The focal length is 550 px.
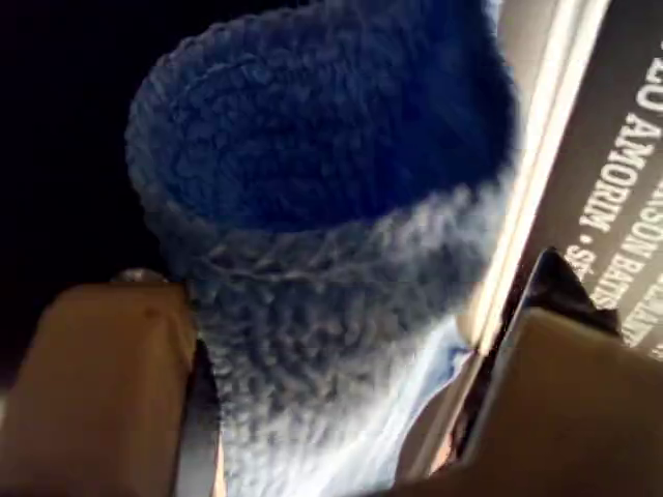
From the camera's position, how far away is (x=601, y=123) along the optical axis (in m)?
0.435

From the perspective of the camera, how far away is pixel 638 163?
0.446m

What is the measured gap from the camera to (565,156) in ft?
1.573

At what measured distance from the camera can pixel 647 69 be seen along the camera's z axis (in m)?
0.379
